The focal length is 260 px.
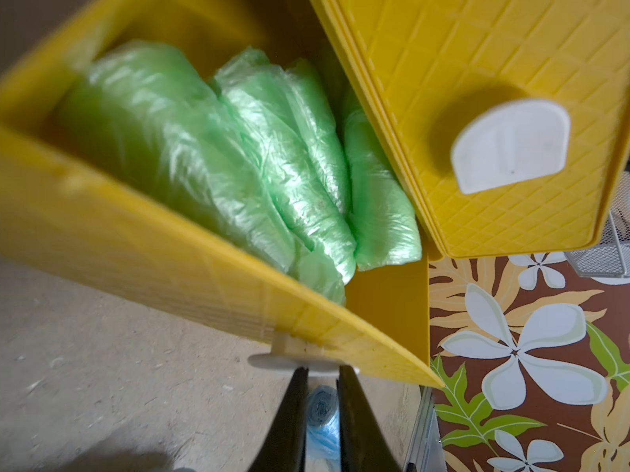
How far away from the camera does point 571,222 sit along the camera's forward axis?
12.3 cm

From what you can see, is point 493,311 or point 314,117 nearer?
point 314,117

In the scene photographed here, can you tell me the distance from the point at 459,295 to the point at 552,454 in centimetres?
33.7

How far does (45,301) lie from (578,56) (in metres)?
0.222

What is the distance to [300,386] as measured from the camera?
0.271ft

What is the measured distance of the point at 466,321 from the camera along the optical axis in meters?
0.567

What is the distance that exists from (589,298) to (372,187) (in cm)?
56.7

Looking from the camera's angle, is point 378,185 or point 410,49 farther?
point 378,185

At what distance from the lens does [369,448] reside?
0.061 metres

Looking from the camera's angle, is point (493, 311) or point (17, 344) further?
point (493, 311)

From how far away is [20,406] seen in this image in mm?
120

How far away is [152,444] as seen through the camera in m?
0.157

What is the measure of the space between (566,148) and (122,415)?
230mm

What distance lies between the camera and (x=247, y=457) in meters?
0.206

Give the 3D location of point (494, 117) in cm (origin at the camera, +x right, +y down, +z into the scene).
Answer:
(5.6, -3.5, 8.0)

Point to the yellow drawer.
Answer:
(113, 254)

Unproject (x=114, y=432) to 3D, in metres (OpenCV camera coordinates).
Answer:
(-0.104, 0.096, 0.144)

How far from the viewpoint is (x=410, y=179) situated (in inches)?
4.67
